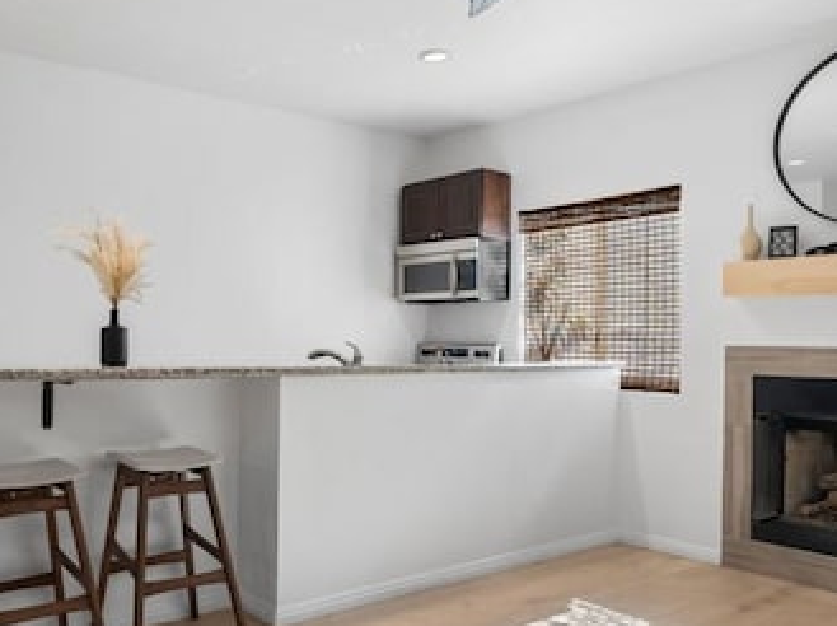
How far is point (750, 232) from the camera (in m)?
3.885
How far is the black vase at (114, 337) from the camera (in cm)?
287.3
